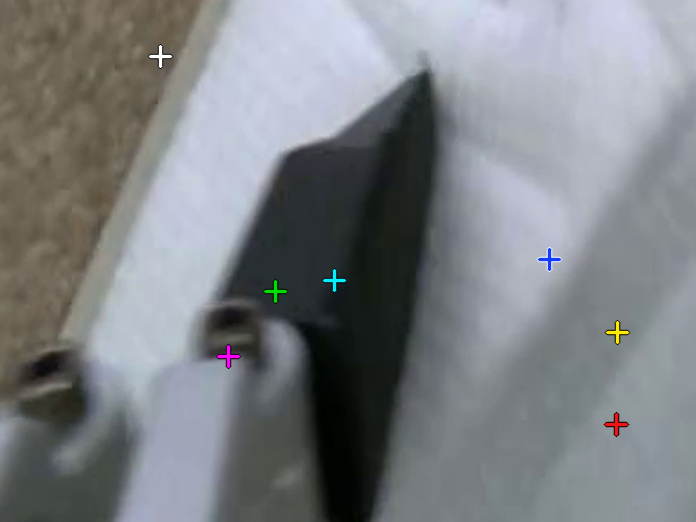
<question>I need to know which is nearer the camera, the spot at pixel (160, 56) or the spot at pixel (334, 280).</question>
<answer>the spot at pixel (334, 280)</answer>
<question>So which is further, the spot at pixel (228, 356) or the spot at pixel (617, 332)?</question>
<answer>the spot at pixel (617, 332)</answer>
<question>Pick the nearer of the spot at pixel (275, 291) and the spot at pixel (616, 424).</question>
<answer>the spot at pixel (275, 291)</answer>
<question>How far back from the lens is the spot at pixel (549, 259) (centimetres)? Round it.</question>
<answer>roughly 12 centimetres</answer>
